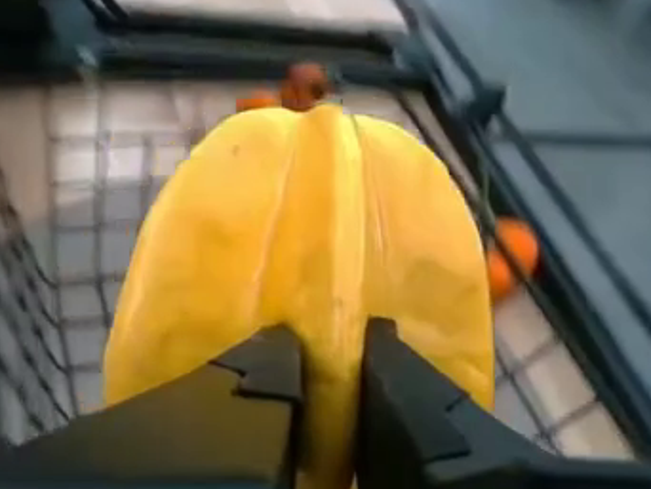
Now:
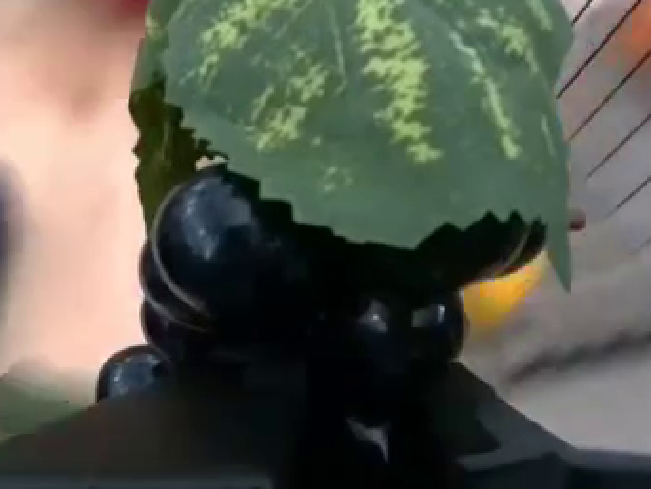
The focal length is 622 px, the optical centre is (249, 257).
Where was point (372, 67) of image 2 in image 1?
out of view
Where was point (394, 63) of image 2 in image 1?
out of view
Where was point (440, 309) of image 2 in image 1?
moved
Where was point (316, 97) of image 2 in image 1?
out of view
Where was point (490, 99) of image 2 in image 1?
out of view
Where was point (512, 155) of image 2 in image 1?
out of view
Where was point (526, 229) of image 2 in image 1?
moved
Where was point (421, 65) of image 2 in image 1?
out of view
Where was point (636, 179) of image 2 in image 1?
hidden
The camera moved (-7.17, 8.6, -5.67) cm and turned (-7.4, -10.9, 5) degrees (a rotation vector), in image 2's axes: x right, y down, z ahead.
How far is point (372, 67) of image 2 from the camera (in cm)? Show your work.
Match in image 1: out of view, so can't triangulate
Estimated depth ≈ 7.9 cm
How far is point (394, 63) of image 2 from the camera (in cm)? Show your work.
Match in image 1: out of view, so can't triangulate
Estimated depth ≈ 7.8 cm
